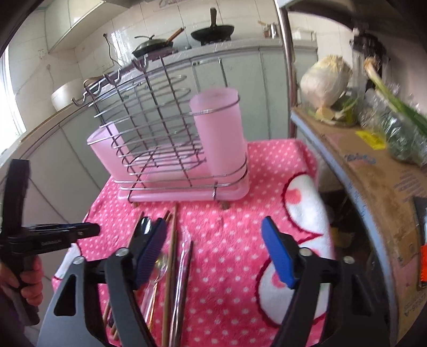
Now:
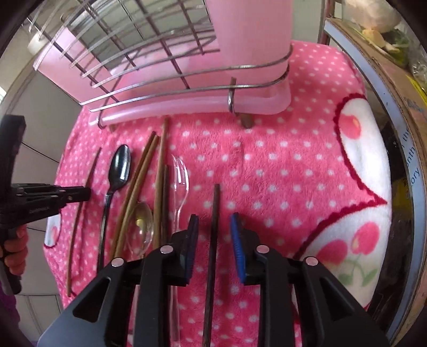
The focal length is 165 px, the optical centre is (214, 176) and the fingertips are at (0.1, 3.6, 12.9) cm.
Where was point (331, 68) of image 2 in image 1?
[283, 158]
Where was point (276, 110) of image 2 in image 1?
[240, 197]
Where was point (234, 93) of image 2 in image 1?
[216, 189]
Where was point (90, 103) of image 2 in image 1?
[122, 183]
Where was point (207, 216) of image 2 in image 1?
[200, 257]
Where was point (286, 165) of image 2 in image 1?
[247, 227]
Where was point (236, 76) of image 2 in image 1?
[217, 179]
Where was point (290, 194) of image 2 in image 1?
[250, 242]
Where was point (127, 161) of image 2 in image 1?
[149, 227]
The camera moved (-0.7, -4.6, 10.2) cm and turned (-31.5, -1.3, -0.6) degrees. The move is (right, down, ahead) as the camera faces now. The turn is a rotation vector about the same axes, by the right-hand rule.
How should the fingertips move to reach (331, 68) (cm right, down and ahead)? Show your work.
In image 1: (283, 158)
Lens distortion: too large to triangulate
Depth ≈ 13.9 cm
Right of the camera ≈ 15.4 cm
Down from the camera ≈ -14.3 cm
From the fingertips = (right, down, depth) - fingertips = (15.4, -14.3, 13.9) - (0.1, 3.6, 12.9) = (15.3, -17.9, 1.0) cm
Is that point where the fingertips would close? no
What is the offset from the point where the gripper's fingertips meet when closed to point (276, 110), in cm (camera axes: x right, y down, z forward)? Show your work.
In image 1: (240, 197)
Lens distortion: too large to triangulate
Depth ≈ 12.0 cm
Right of the camera ≈ 5.1 cm
Down from the camera ≈ -5.3 cm
From the fingertips = (right, down, depth) - fingertips = (5.1, -5.3, 12.0) - (0.1, 3.6, 12.9) = (5.0, -8.9, -0.9) cm
Is that point where the fingertips would close? no
